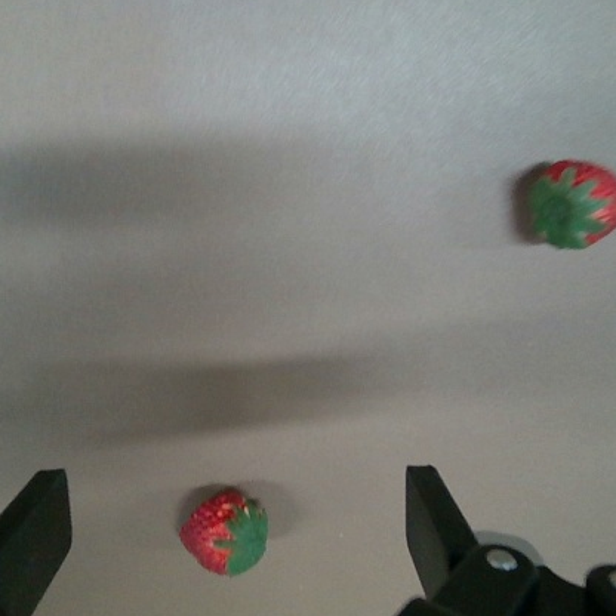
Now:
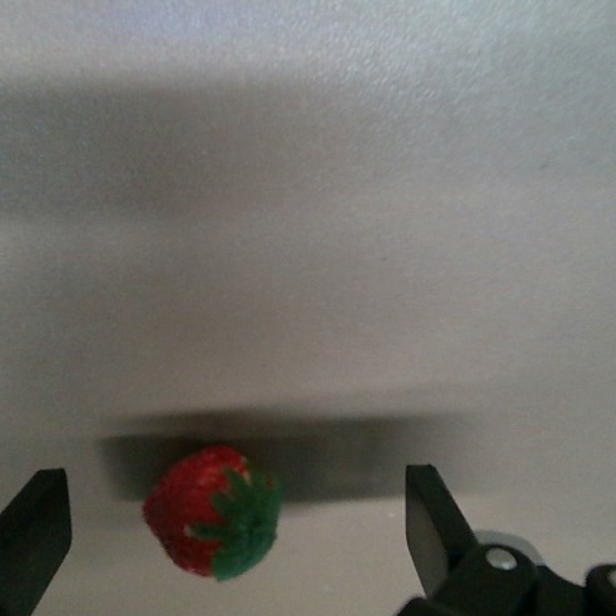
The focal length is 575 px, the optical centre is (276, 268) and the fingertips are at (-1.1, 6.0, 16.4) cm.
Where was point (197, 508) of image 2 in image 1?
[215, 532]
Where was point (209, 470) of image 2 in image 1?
[222, 507]
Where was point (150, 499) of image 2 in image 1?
[188, 527]
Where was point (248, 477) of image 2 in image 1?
[249, 511]
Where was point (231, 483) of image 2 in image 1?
[238, 516]
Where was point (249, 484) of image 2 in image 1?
[250, 517]
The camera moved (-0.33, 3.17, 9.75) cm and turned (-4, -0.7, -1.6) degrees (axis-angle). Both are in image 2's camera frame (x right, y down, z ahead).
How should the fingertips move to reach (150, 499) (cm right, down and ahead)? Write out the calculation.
Match in image 1: (188, 527)
Lens distortion: small
Corrected for the turn = (188, 527) rotated by (4, 0.7, 1.6) degrees = (191, 477)
Parallax in x = 191 - 150 = 41 px
Pixels from centre = 191 - 276 = -85 px
Depth = (focal length × move right - pixels from centre × move ahead) / parallax = (575 × (-0.33) - (-85) × 9.75) / 41 = (-189.75 - (-828.75)) / 41 = 639 / 41 = 15.6 cm
Right of the camera = (x - centre x) × depth / focal length = (150 - 276) × 15.6 / 575 = -3.4 cm
Down from the camera = (y - centre y) × depth / focal length = (499 - 268) × 15.6 / 575 = 6.3 cm
From the fingertips = (right, down, depth) - fingertips = (-3.4, 6.3, 15.6) - (-1.1, 6.0, 16.4) = (-2.3, 0.3, -0.8) cm
Between the fingers? maybe
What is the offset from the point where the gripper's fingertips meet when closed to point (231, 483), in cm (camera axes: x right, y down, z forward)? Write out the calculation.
Match in image 1: (238, 516)
Lens distortion: small, but the point shifts too little to triangulate reliably
Depth by eye ≈ 14.4 cm
Right of the camera = (x - centre x) × depth / focal length = (231 - 276) × 14.4 / 575 = -1.1 cm
Down from the camera = (y - centre y) × depth / focal length = (483 - 268) × 14.4 / 575 = 5.4 cm
From the fingertips = (right, down, depth) - fingertips = (-1.1, 5.4, 14.4) - (-1.1, 6.0, 16.4) = (0.0, -0.6, -2.0) cm
Between the fingers? yes
